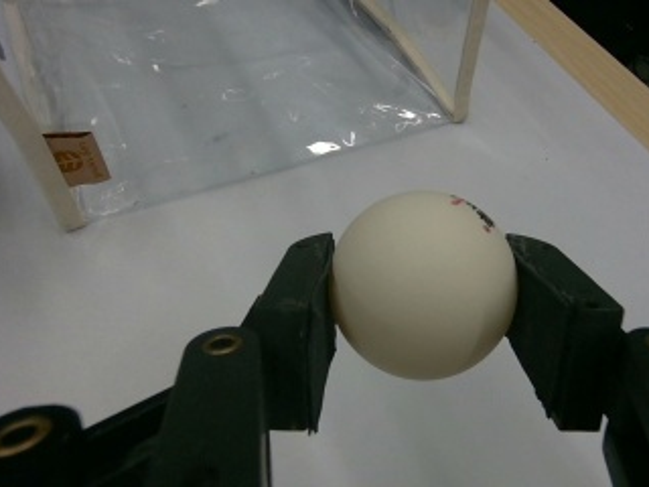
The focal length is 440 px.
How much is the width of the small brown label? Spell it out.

Two centimetres.

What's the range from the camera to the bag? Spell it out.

Twenty-nine centimetres.

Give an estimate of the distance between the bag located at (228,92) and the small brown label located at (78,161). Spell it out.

Twelve centimetres.

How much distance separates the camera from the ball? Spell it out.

Eight centimetres.

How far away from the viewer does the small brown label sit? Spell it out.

Nineteen centimetres.

